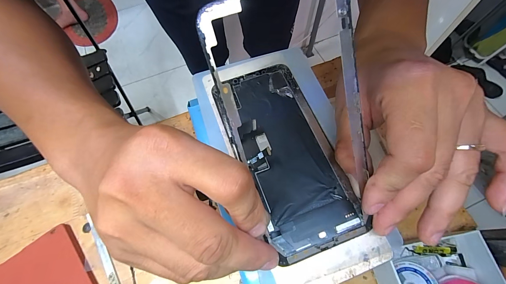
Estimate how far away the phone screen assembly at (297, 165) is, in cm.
18.7
